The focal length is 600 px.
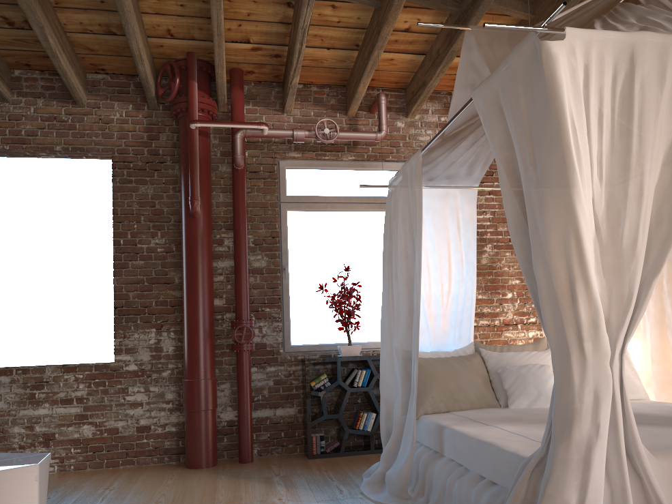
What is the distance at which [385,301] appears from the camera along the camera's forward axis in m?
4.16

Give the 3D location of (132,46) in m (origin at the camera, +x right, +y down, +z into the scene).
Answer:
(-1.45, -1.46, 4.51)

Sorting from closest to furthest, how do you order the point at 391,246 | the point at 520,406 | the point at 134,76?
the point at 520,406 < the point at 391,246 < the point at 134,76

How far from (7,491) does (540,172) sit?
8.57ft

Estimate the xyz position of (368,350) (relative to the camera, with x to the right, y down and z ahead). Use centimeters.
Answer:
(30, 92, 558)

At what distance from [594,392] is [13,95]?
520 cm

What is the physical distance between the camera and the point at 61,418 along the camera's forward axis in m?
4.99

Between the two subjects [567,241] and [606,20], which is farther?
[606,20]

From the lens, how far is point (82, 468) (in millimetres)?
4950

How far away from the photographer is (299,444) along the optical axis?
5251mm

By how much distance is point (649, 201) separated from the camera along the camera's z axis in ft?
7.12

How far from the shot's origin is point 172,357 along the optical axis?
17.0 ft

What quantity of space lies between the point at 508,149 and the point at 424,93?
298cm

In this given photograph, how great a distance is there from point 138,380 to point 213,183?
1.82m

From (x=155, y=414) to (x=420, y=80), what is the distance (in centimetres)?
370

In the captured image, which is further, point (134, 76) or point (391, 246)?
point (134, 76)

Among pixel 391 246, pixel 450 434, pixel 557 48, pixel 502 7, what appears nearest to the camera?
pixel 557 48

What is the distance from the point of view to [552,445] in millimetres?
2079

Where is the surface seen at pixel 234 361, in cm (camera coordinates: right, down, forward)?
(-89, 97, 528)

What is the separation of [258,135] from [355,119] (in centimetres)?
104

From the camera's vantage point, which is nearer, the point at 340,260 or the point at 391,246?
the point at 391,246

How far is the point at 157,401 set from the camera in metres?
5.12

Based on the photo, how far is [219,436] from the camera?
203 inches
